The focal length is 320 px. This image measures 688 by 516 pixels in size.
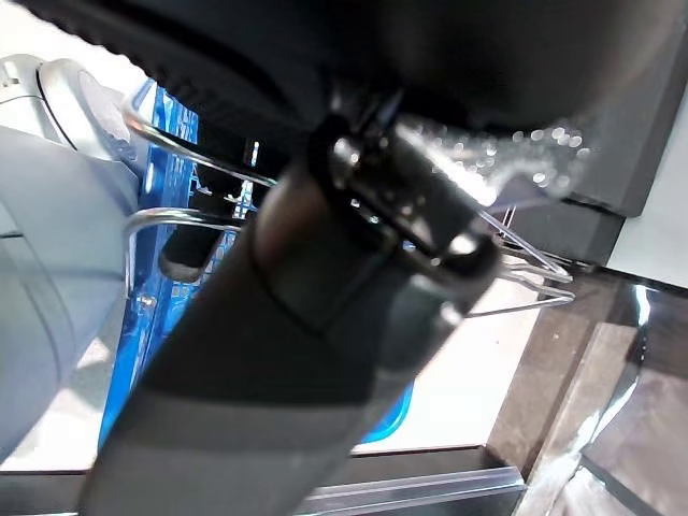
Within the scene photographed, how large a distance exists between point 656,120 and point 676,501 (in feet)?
2.57

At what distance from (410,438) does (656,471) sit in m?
0.56

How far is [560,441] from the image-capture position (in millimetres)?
789

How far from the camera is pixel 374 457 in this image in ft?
2.52

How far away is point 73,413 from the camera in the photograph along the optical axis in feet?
1.69

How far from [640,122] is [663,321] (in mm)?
485

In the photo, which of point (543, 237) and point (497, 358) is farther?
point (497, 358)

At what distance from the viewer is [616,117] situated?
0.52 meters

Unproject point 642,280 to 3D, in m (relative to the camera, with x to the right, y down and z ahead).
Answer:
(0.570, 0.011, 0.616)

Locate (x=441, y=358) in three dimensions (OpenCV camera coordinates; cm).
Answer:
(22.7, 20.0, 77.0)

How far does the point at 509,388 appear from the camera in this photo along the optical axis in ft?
2.91

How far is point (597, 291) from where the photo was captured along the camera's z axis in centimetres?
73.1

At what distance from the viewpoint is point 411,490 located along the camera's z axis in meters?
0.68

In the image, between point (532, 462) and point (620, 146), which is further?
point (532, 462)

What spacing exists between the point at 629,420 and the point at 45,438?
123.3 centimetres

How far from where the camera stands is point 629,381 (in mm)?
828

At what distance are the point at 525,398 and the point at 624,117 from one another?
0.66 m

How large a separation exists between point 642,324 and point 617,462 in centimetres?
34.2

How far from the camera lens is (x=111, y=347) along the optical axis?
0.51 meters

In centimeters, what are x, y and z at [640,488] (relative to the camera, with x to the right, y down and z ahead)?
(67.3, 48.8, 71.7)
